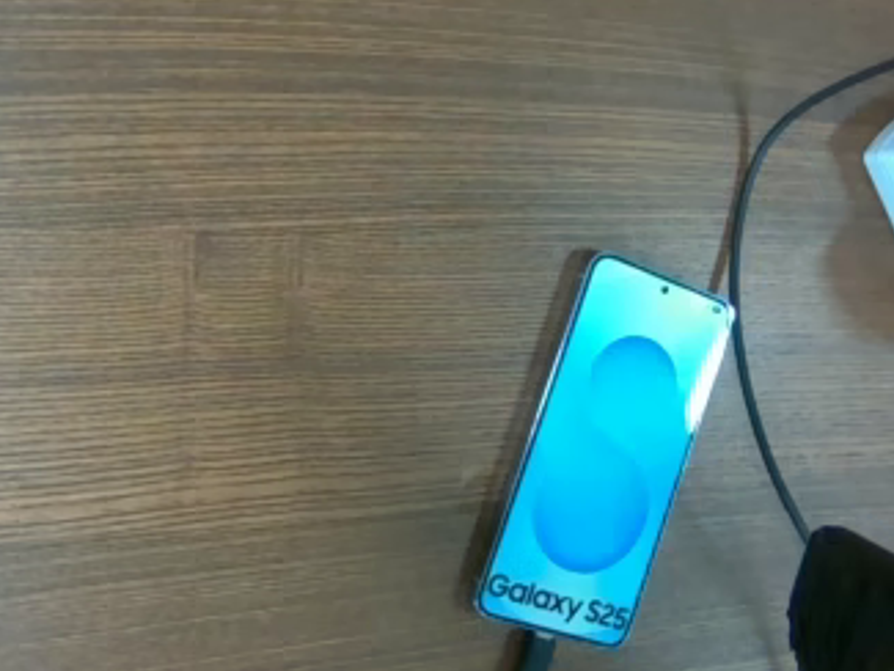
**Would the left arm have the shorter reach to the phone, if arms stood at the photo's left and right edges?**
no

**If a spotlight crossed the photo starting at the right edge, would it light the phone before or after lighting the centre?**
before

